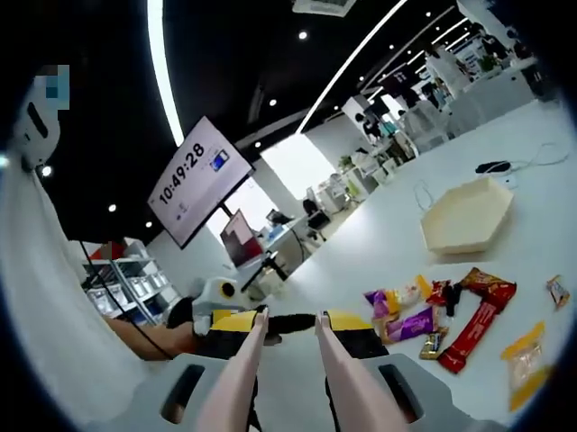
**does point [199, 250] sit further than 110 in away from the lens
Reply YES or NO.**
YES.

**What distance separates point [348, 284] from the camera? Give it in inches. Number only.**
16.1

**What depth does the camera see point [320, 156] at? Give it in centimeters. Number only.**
568.1

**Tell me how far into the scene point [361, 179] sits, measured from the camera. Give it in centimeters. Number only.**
376.4

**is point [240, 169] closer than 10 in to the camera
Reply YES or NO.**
NO.

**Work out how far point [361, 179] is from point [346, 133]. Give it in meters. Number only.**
3.096

